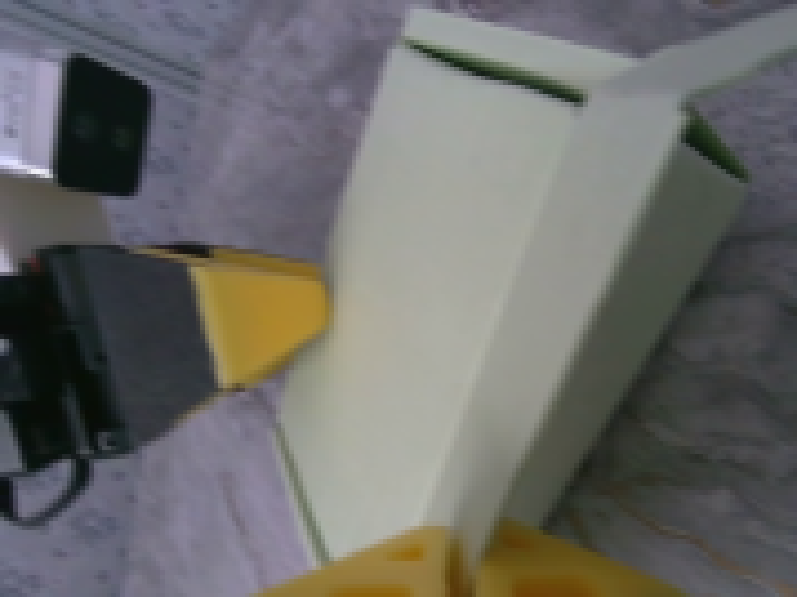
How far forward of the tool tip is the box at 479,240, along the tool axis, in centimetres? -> 3.6 cm
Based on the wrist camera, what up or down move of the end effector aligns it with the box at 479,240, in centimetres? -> up by 4.3 cm
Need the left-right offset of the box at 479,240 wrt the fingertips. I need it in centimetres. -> right by 0.4 cm
